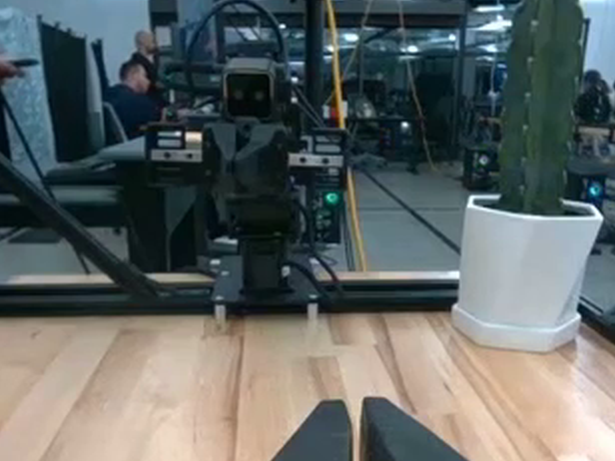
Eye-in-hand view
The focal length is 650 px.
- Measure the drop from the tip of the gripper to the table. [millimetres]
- 204 mm
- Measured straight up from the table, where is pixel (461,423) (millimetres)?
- 0 mm
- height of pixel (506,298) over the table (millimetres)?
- 51 mm
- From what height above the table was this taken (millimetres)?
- 259 mm
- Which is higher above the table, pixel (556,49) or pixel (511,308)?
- pixel (556,49)
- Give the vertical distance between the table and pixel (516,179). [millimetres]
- 163 mm
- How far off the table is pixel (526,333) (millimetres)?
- 17 mm
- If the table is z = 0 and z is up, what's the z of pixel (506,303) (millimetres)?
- 45 mm
